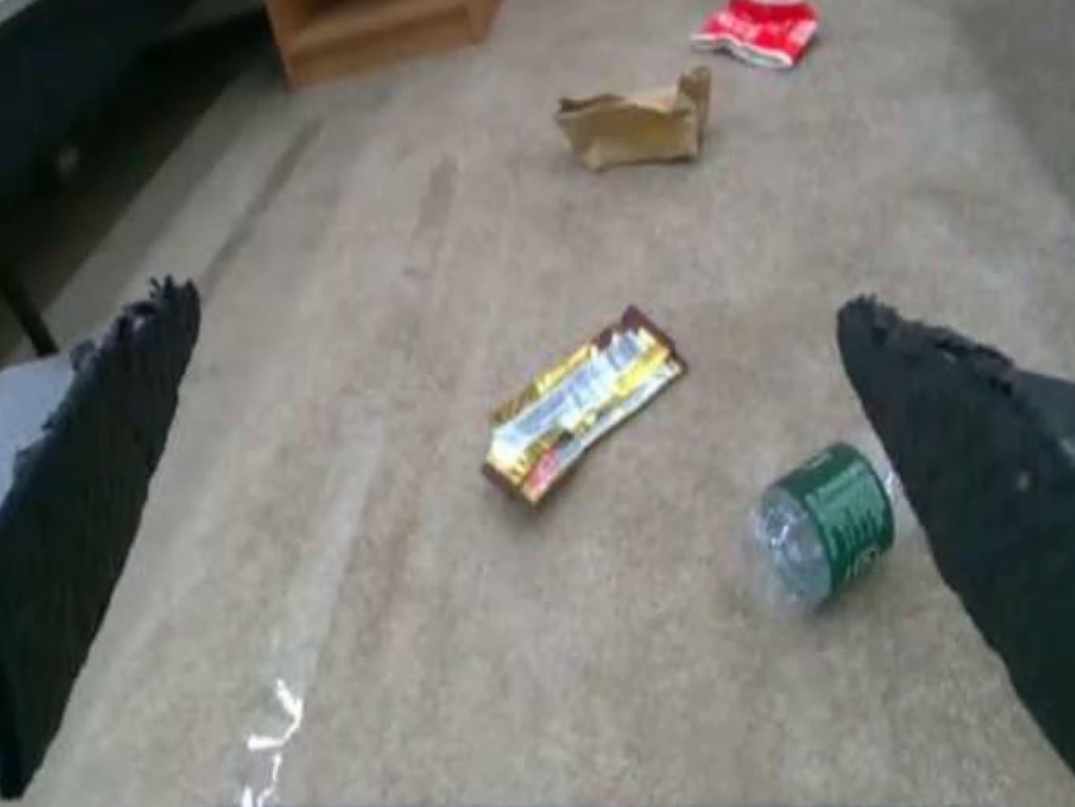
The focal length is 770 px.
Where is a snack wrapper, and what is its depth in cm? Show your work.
Pixel: (583, 405)
Edge pixels: (491, 479), (660, 328)
Apparent size = sqrt((660 - 491)^2 + (479 - 328)^2) = 227 px
Physical size: about 20.3 cm
Distance from the camera = focal length * physical size / apparent size = 770 * 20.3 / 227 = 68.9 cm
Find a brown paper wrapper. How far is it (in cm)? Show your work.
Pixel: (633, 120)
Edge pixels: (567, 144), (707, 111)
Apparent size = sqrt((707 - 567)^2 + (144 - 111)^2) = 144 px
Physical size: about 16.7 cm
Distance from the camera = focal length * physical size / apparent size = 770 * 16.7 / 144 = 89.3 cm
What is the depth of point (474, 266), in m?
0.898
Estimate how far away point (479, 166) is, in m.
1.068
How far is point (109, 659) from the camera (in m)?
0.661
